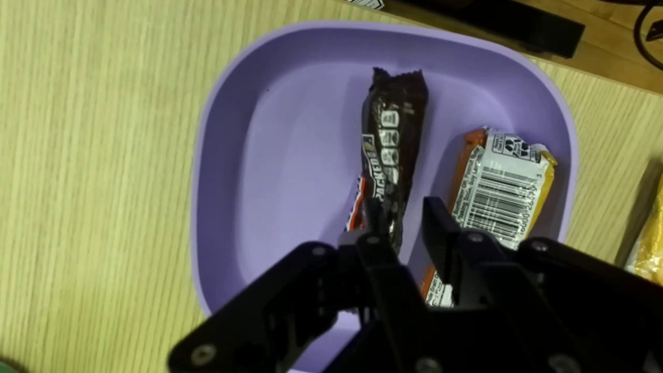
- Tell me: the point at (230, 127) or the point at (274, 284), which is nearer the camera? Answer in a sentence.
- Of the point at (230, 127) and the point at (274, 284), the one in front from the camera's view is the point at (274, 284).
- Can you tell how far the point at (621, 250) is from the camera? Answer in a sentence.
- The camera sees the point at (621, 250) at a depth of 22.1 centimetres.
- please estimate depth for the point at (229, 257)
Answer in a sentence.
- The z-distance from the camera to the point at (229, 257) is 21.6 centimetres.
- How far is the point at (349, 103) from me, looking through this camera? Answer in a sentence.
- The point at (349, 103) sits 20.3 centimetres from the camera.
